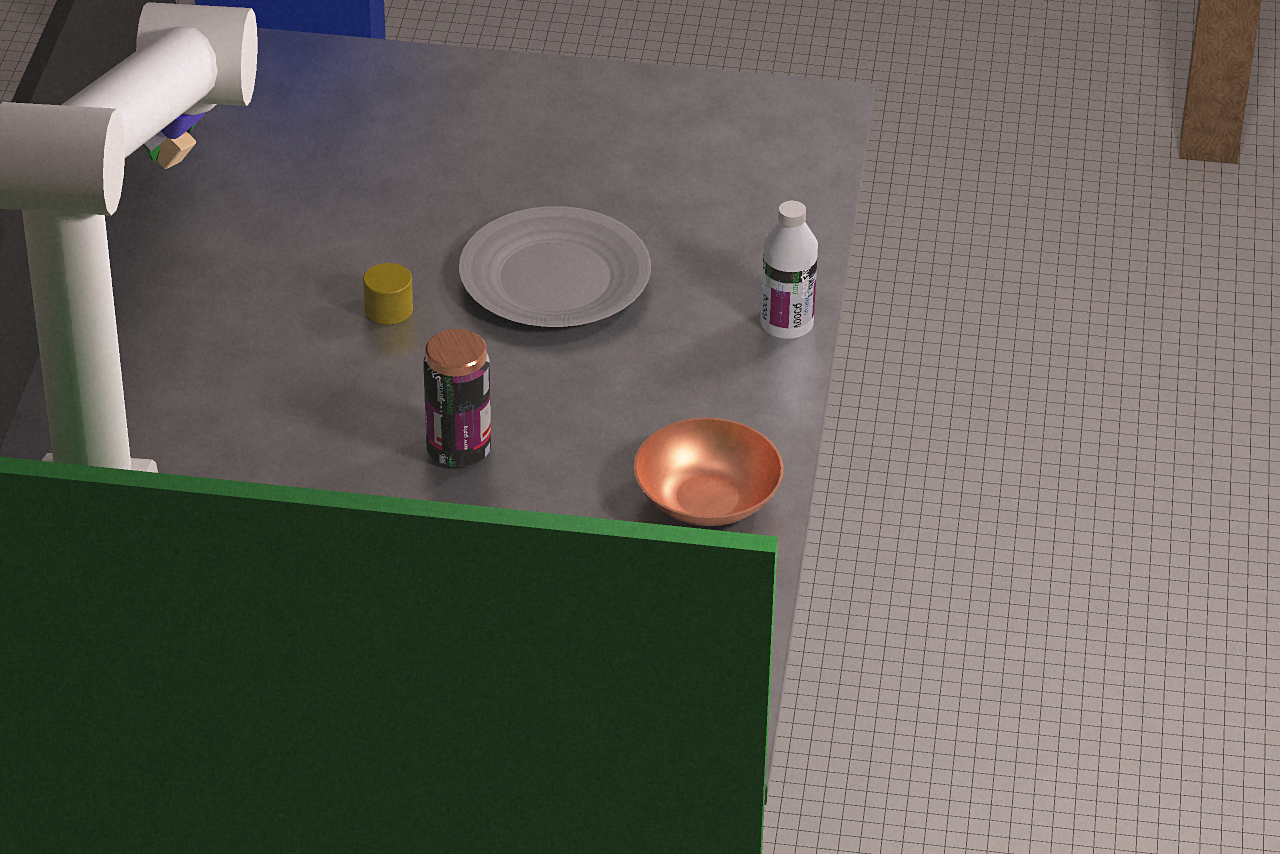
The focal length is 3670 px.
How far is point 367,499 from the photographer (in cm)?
317.7

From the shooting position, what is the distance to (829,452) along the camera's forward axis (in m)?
5.164

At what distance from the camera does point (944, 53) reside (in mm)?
5890

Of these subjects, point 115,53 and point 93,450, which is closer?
point 93,450

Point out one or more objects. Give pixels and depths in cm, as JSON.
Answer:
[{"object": "bowl", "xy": [708, 470], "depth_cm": 392.5}, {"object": "bottle", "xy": [789, 274], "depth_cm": 403.8}]

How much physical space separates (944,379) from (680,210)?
110.4 cm

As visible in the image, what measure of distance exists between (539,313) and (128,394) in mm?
467

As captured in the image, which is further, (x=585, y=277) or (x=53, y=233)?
(x=585, y=277)

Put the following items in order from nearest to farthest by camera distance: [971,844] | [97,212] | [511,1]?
[97,212] < [971,844] < [511,1]

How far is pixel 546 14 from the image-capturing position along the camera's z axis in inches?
234.61

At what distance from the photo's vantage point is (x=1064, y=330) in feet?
17.625

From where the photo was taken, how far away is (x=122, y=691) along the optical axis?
336.1 cm

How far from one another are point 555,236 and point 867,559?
3.171ft

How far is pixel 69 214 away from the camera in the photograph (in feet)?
10.858

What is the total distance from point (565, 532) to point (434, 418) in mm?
761

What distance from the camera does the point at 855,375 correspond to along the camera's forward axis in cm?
529.0

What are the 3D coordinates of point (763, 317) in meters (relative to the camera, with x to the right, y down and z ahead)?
(0.138, -0.123, 4.101)

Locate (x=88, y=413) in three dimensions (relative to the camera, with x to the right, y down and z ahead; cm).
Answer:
(-52.1, -1.3, 346.4)
